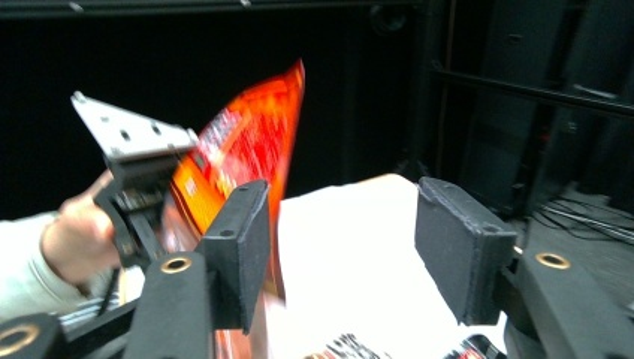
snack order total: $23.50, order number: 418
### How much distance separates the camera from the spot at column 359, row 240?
541 mm

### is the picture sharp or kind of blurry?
kind of blurry

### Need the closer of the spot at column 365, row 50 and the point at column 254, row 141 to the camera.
the point at column 254, row 141

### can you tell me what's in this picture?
a shiny orange-red packet is next to a hand-held device on the left, with dark gripper jaws up front, a bright white surface behind them and a black background.

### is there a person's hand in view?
yes, on the left

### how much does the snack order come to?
the snack order comes to $23.50.

